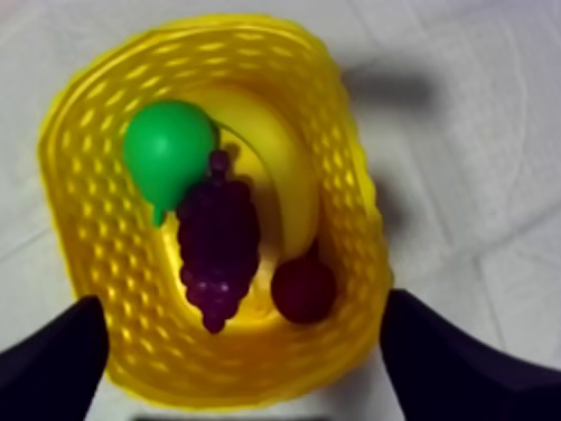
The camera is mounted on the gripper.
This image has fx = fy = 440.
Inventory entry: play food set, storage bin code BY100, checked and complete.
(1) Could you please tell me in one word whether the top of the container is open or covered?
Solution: Open
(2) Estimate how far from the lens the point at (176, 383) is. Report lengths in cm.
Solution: 24.4 cm
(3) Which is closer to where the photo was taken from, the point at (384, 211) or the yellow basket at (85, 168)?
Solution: the yellow basket at (85, 168)
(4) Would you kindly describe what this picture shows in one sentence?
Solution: A yellow basket on a pale surface holds a banana, a bunch of purple grapes, a round dark red item and a rounded green item, with dark gripper fingers at the lower left and right edges.
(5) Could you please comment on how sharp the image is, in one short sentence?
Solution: The image is rather soft and slightly blurry.
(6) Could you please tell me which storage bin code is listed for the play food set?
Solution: The storage bin code is BY100.
